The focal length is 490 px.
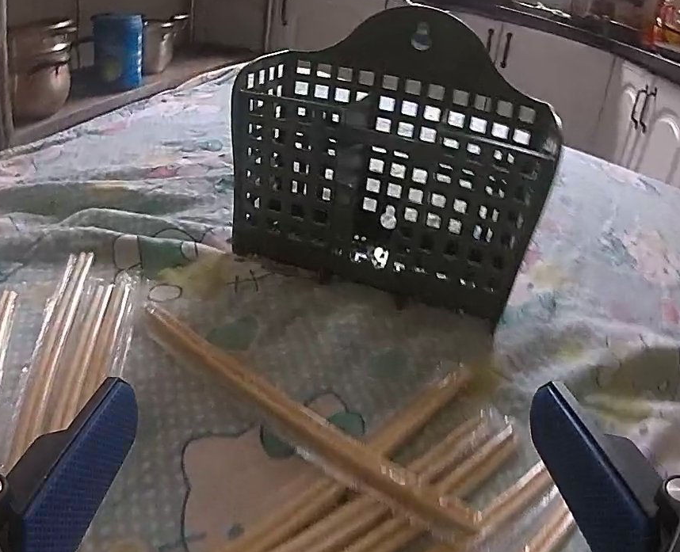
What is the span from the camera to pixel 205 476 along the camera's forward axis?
0.20m

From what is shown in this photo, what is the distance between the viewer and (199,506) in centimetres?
18.4

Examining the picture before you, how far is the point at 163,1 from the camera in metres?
1.54

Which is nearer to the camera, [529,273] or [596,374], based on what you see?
[596,374]

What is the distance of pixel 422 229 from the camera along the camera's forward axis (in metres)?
0.28

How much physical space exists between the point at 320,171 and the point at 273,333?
9.7cm

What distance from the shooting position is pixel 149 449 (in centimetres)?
20.2

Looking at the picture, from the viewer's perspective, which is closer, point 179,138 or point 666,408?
point 666,408

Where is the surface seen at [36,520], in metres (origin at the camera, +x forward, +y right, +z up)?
(0.062, -0.050, -0.042)

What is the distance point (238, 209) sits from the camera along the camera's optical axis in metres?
0.31

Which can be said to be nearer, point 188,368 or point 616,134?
point 188,368

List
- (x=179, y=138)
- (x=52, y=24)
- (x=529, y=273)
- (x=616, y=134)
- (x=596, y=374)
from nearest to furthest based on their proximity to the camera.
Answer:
(x=596, y=374) → (x=529, y=273) → (x=179, y=138) → (x=52, y=24) → (x=616, y=134)

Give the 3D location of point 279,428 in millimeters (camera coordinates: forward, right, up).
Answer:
(222, -29, -72)

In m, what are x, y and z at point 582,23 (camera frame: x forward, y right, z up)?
(1.603, 0.994, 1.013)

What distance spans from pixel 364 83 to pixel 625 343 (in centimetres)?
25.3

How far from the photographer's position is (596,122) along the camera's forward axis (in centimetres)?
149.6

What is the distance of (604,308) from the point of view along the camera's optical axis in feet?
1.13

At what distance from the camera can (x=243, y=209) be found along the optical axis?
0.30 metres

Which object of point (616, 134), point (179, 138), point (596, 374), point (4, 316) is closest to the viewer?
point (4, 316)

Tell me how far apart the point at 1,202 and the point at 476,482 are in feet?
1.36

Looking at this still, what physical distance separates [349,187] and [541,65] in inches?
59.91

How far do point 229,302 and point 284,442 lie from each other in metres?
0.10

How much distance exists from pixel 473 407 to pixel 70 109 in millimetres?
1041
